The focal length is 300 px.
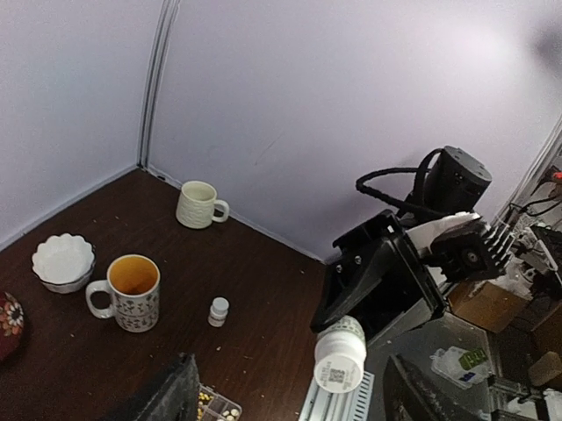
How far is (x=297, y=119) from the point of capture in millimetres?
704

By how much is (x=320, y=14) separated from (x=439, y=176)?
1.782 ft

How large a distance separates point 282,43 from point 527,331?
310.8 cm

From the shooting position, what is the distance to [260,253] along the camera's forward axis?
0.742 metres

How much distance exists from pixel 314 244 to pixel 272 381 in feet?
1.434

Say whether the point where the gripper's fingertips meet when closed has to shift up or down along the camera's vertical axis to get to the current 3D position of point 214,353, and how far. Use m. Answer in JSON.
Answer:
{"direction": "down", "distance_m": 0.191}

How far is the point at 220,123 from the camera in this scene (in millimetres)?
769

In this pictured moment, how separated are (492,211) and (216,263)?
0.699m

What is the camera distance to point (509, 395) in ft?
1.861

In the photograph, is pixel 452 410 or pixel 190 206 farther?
pixel 190 206

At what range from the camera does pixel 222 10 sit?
619mm

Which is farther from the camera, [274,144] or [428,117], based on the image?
[274,144]

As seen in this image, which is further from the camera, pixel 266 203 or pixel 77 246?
pixel 266 203

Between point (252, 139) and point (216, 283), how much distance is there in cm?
38.4

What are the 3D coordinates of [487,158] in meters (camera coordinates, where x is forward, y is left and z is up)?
(0.589, -0.476, 0.145)

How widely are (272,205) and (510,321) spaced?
85.1 cm

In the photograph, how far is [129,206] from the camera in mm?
703

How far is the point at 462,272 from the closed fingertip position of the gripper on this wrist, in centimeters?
13.6

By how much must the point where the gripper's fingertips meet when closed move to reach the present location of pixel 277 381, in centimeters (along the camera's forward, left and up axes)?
(39.0, 2.3, -24.2)

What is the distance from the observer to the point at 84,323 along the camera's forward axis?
0.425 m

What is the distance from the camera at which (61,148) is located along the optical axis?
55.6 centimetres

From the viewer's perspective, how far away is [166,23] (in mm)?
653

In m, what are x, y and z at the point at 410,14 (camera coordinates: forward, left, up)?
(0.507, -0.268, 0.451)

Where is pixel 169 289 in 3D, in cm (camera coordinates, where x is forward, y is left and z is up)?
(56.1, 24.4, -14.5)

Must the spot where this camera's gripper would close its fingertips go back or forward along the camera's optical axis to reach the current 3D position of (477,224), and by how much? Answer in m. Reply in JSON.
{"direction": "forward", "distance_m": 0.057}

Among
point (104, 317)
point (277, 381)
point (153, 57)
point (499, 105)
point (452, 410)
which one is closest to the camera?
point (452, 410)

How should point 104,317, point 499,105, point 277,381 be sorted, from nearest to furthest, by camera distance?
point 104,317 < point 277,381 < point 499,105
